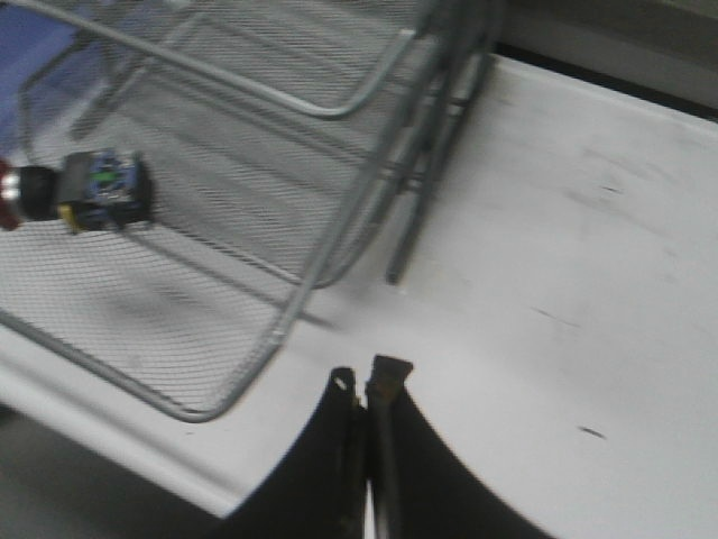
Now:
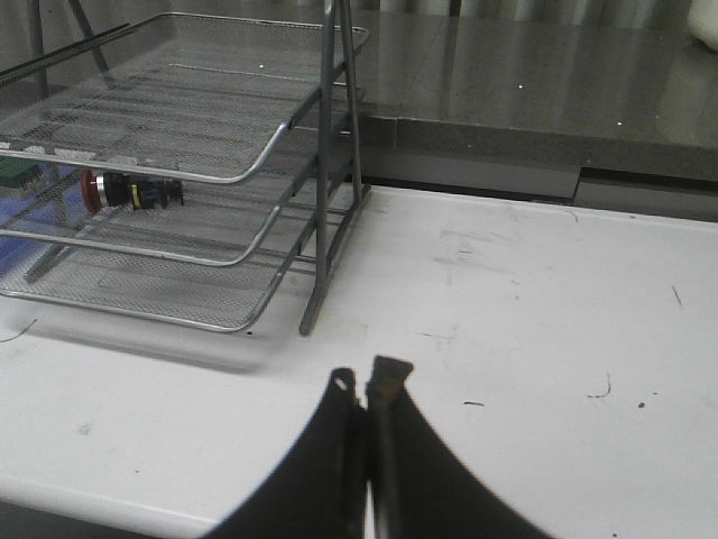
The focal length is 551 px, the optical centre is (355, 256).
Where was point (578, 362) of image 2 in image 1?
out of view
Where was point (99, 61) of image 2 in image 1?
out of view
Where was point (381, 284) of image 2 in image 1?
[495, 222]
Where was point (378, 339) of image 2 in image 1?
[481, 307]
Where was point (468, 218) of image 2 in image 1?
[621, 134]
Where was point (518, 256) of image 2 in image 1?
[680, 208]
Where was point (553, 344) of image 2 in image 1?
[705, 357]
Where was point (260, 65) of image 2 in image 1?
out of view
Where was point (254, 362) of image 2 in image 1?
[326, 313]
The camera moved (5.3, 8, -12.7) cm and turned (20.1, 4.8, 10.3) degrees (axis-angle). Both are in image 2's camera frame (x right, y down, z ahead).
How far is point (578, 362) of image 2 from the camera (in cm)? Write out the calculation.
Same point in image 1: out of view, so can't triangulate
Estimated depth ≈ 46.7 cm
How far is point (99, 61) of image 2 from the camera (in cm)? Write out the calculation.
Same point in image 1: out of view, so can't triangulate
Estimated depth ≈ 56.5 cm
